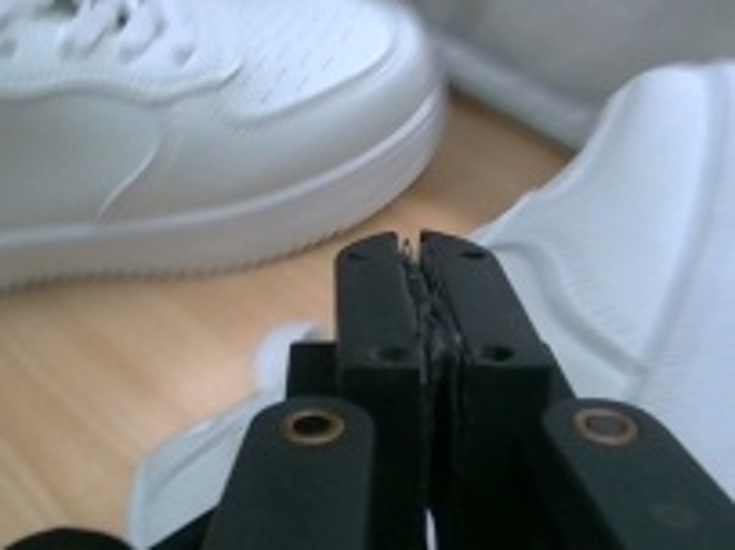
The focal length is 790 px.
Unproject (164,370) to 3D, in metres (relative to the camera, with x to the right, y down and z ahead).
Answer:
(-0.063, 0.029, 0.241)

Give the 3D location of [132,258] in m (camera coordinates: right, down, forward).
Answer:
(-0.076, -0.005, 0.251)

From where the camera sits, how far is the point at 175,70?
8.76 inches

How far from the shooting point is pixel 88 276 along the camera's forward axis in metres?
0.258

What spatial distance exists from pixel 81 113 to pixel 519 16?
0.726 ft

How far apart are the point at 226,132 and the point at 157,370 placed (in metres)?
0.076

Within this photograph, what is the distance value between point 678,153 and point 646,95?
0.033m

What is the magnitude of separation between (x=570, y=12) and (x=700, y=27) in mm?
59

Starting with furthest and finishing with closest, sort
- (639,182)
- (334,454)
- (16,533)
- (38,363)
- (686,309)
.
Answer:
(38,363), (16,533), (639,182), (686,309), (334,454)

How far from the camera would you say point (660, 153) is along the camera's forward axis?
166 millimetres

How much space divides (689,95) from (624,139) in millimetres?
21

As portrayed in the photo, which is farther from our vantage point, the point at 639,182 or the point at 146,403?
the point at 146,403

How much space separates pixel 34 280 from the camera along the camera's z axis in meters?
0.255

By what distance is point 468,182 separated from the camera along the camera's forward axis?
296mm

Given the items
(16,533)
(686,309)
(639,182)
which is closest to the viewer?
(686,309)

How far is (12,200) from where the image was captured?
22.1cm

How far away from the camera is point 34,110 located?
0.674ft

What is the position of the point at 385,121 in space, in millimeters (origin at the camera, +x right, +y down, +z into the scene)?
(6, -50, 255)

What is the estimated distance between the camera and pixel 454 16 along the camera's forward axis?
358mm

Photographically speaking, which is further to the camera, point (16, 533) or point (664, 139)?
point (16, 533)

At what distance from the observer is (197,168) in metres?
0.233

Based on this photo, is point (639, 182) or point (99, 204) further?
point (99, 204)

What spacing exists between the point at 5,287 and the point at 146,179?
0.064m
